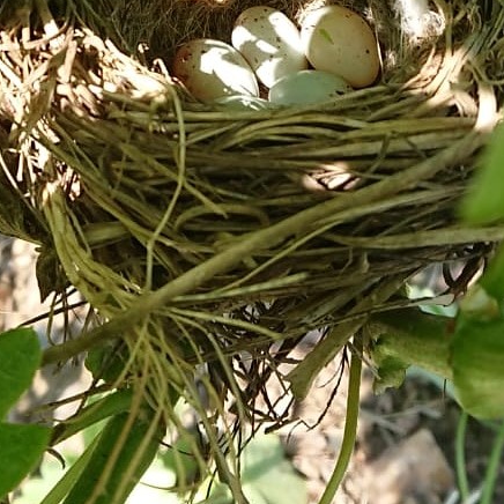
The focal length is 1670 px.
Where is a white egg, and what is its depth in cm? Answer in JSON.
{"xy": [213, 71], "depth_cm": 34.9}
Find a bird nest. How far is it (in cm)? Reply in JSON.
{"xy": [243, 175], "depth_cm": 29.1}
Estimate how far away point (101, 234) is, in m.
0.279
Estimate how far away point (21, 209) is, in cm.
28.3
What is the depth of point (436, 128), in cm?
28.7
